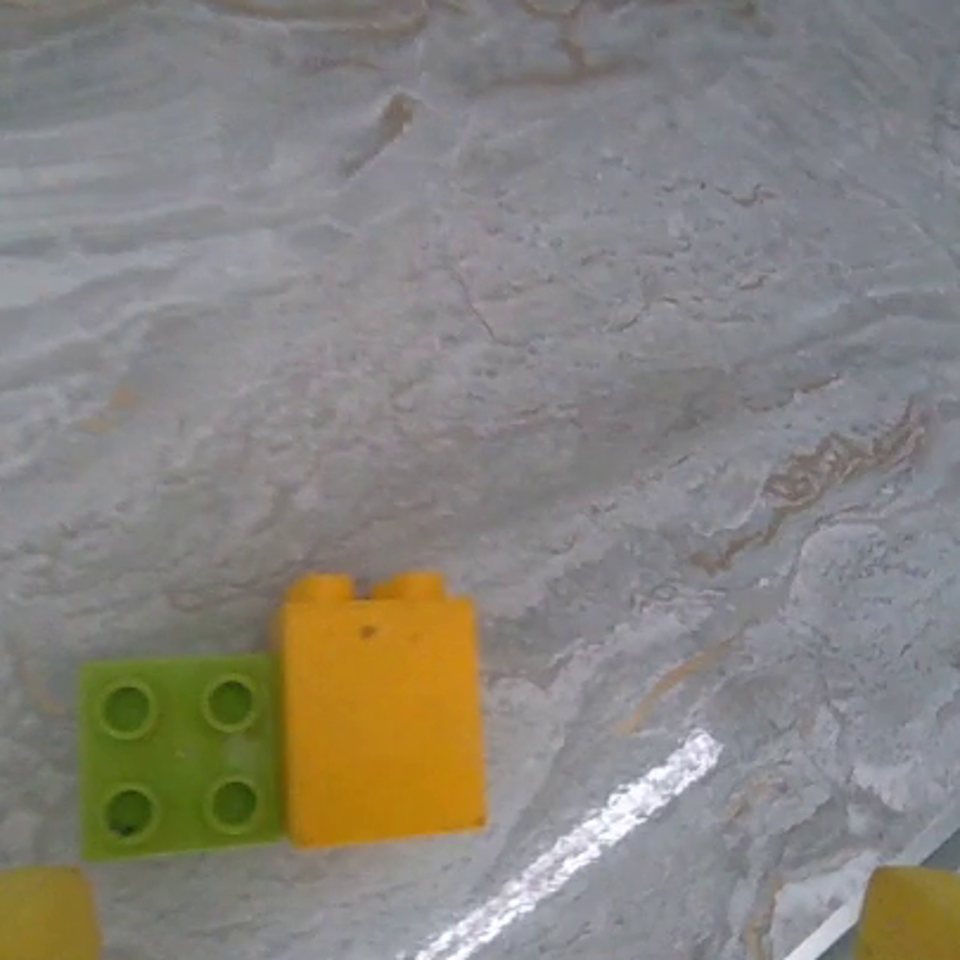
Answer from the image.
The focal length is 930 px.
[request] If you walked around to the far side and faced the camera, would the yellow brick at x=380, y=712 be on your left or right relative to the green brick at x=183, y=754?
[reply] Left
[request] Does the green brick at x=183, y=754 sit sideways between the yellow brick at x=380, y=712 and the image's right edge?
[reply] No
